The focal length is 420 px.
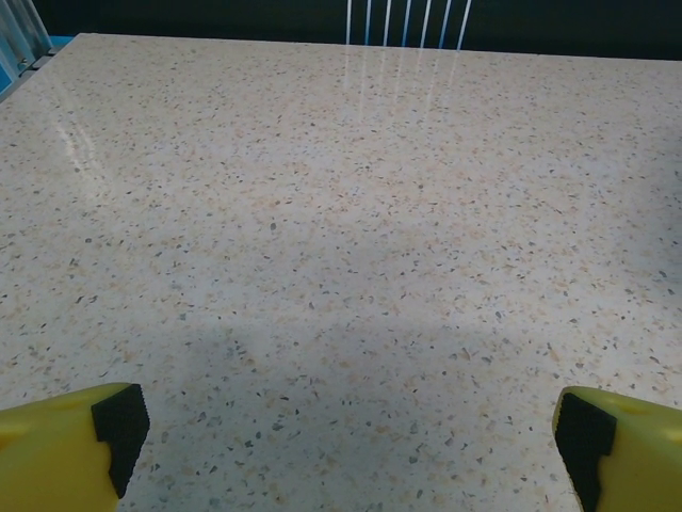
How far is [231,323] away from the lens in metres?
0.19

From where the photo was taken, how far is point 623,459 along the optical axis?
0.07 metres

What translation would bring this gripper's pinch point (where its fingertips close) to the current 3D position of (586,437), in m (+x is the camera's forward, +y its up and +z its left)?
(-0.012, -0.002, -0.047)

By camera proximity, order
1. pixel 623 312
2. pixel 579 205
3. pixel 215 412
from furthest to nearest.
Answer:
1. pixel 579 205
2. pixel 623 312
3. pixel 215 412

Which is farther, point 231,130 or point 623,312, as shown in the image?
point 231,130

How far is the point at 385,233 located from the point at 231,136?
0.448 ft

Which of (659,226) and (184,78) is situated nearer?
(659,226)

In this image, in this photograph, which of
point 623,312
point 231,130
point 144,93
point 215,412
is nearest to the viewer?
point 215,412

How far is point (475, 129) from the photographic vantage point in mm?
305

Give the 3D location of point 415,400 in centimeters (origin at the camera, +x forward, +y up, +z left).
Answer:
(17.1, -6.0, -3.1)

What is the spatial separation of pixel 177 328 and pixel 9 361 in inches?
2.77

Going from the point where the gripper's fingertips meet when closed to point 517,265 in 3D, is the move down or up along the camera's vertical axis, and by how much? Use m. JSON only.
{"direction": "up", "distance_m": 0.029}

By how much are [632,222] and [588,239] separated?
36 mm

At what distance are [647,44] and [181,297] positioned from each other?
0.49 meters

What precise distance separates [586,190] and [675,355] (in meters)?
0.12

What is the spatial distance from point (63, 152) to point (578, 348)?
0.33 m

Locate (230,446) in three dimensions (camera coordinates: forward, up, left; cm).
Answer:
(15.7, -7.3, 4.2)

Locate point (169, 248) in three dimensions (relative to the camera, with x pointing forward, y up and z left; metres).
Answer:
(0.221, 0.004, 0.091)

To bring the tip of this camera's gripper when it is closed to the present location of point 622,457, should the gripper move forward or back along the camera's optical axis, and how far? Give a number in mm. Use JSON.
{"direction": "back", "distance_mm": 22}

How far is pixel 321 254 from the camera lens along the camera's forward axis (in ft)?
0.72

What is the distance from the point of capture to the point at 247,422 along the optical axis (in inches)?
6.42

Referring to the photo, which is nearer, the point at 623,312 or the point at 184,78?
the point at 623,312

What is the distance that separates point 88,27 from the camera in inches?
16.17

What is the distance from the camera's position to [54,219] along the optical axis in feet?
0.76

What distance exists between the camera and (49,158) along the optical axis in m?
0.27

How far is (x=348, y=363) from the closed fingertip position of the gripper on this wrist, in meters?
0.09

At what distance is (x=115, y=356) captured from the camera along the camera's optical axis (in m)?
0.18
